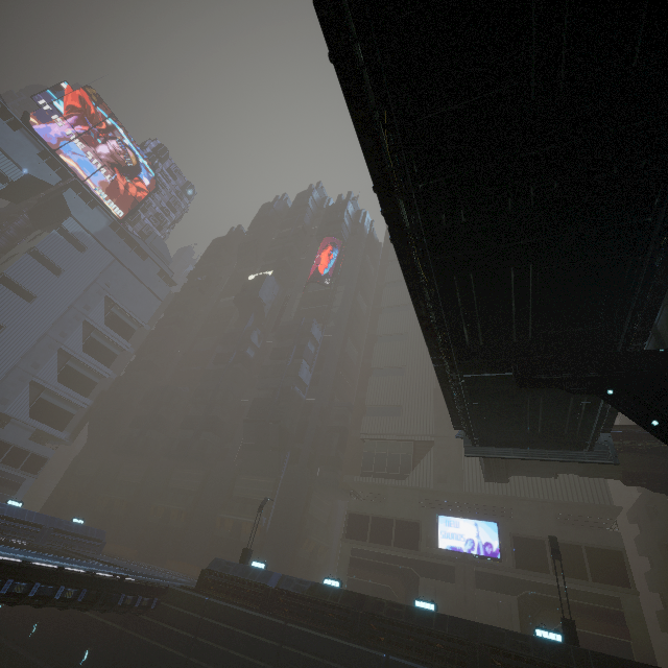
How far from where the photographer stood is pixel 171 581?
24.1 m

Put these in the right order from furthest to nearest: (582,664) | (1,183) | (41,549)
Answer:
(1,183) > (41,549) > (582,664)

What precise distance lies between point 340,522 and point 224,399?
25.2 metres

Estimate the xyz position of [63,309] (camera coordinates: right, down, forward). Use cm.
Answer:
(-4392, -398, 5416)

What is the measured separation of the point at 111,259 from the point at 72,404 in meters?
26.4

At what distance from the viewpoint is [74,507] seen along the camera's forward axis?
5247 cm

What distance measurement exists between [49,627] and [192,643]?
1374cm

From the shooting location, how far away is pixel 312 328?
174ft

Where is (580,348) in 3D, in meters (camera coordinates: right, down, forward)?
(6.65, 0.38, 9.00)

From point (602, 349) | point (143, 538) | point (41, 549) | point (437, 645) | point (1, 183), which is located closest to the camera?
point (602, 349)

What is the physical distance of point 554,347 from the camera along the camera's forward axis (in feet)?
30.1

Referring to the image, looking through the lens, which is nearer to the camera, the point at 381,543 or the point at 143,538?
the point at 381,543

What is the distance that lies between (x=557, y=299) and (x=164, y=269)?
77013 millimetres

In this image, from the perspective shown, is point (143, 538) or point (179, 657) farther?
point (143, 538)

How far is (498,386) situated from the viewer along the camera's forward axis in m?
11.2

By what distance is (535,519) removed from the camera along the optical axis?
2975 centimetres

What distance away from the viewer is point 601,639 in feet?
78.7

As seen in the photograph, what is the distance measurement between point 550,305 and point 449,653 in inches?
711

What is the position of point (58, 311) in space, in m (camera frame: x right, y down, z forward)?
(-44.13, -3.60, 53.59)

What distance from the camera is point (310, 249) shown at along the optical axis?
250 ft

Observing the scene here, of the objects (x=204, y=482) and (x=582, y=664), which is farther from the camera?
(x=204, y=482)

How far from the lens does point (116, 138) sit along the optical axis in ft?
213

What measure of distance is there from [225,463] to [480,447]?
41.0 m
